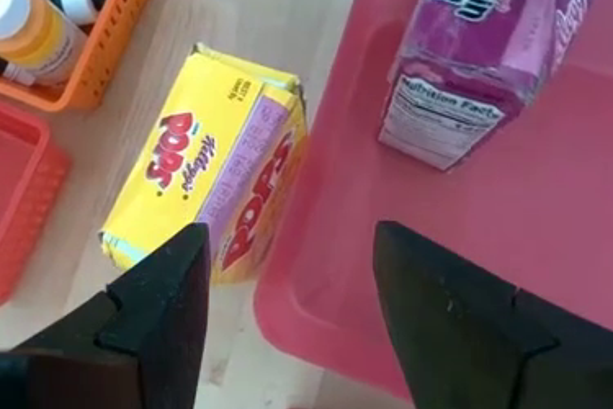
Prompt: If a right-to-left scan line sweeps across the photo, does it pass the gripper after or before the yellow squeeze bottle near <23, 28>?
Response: Before

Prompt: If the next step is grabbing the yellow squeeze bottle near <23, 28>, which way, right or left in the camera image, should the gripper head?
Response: Left

